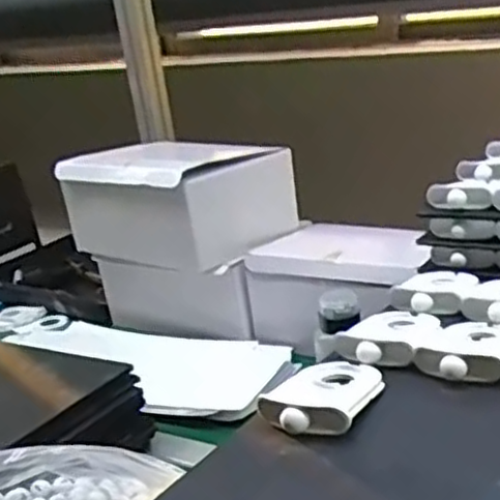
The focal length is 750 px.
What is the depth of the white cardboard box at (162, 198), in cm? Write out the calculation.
Opposite edges: (65, 206), (297, 206)
Physical size ~ 32.3 cm
Size in pixels = 297 - 65 = 232 px
Distance = focal length * physical size / size in pixels = 750 * 32.3 / 232 = 104.4 cm
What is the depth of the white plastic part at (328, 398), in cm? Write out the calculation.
Opposite edges: (259, 397), (377, 397)
Physical size ~ 7.1 cm
Size in pixels = 377 - 259 = 118 px
Distance = focal length * physical size / size in pixels = 750 * 7.1 / 118 = 45.1 cm
